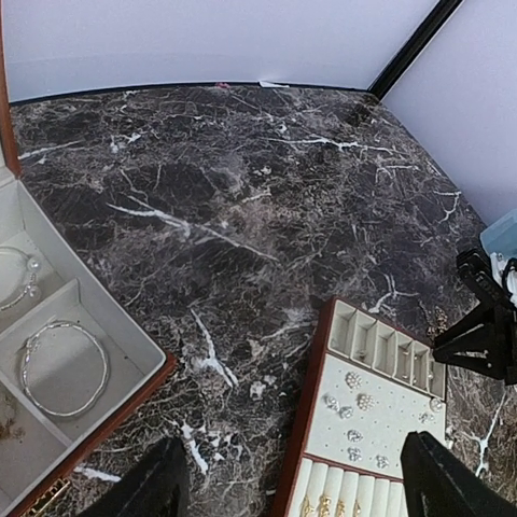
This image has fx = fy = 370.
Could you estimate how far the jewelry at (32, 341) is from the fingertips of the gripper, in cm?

Roughly 20.9 cm.

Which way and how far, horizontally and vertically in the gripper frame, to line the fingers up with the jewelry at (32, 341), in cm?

Left: 17.6 cm and down: 4.7 cm.

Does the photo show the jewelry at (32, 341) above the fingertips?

Yes.

